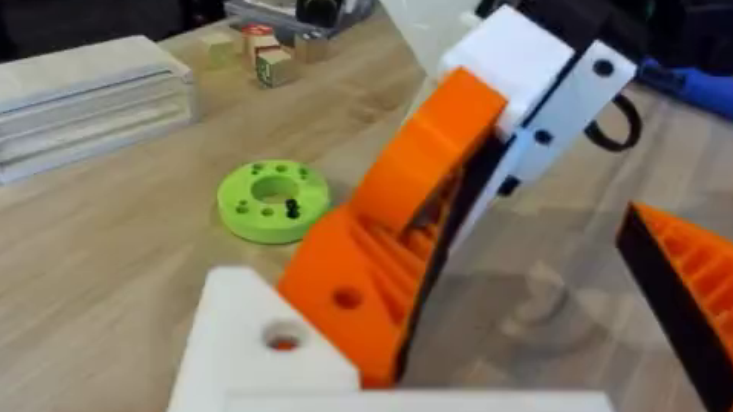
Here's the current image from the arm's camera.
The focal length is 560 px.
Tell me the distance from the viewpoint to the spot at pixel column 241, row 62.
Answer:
Somewhere near 65.7 centimeters.
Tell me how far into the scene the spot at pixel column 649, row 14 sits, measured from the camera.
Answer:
Approximately 27.8 centimeters.
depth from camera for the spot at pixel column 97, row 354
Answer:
33.1 centimeters from the camera.
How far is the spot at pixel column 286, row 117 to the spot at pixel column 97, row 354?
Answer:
Close to 30.5 centimeters.
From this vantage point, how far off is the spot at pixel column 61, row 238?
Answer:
Close to 40.6 centimeters.
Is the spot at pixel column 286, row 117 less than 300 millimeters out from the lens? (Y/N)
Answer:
N
